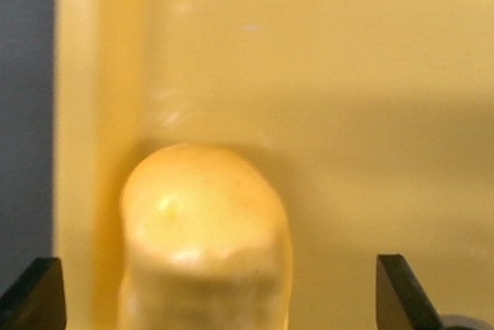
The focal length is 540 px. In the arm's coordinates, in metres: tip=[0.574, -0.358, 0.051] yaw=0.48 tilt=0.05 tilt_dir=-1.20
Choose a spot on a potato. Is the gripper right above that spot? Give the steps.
Potato: pixel (203, 269)
Spot straight below the gripper: (223, 282)
Offset right in the image ~ -0.007 m
Offset up in the image ~ 0.005 m
Image right, in the arm's axes = (cos(yaw), sin(yaw)) = (cos(0.48), sin(0.48)) = (0.887, 0.462)
Image up, in the arm's axes = (-sin(yaw), cos(yaw)) = (-0.462, 0.887)
Move = offset right * image right + offset up * image up = -0.007 * (0.887, 0.462) + 0.005 * (-0.462, 0.887) = (-0.009, 0.001) m
New position = tip + move = (0.574, -0.358) + (-0.009, 0.001) = (0.565, -0.357) m
Length of the move = sqrt((-0.009)**2 + 0.001**2) = 0.009 m
Lined up (within 0.02 m)? 0.009 < 0.02, so yes
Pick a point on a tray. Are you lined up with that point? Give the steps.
Tray: pixel (429, 140)
Spot straight below the gripper: (223, 282)
Offset right in the image ~ 0.081 m
Offset up in the image ~ 0.034 m
Image right, in the arm's axes = (cos(yaw), sin(yaw)) = (cos(0.48), sin(0.48)) = (0.887, 0.462)
Image up, in the arm's axes = (-sin(yaw), cos(yaw)) = (-0.462, 0.887)
Move = offset right * image right + offset up * image up = 0.081 * (0.887, 0.462) + 0.034 * (-0.462, 0.887) = (0.056, 0.068) m
New position = tip + move = (0.574, -0.358) + (0.056, 0.068) = (0.630, -0.290) m
Length of the move = sqrt(0.056**2 + 0.068**2) = 0.088 m
Lined up (within 0.02 m)? 0.088 >= 0.02, so no
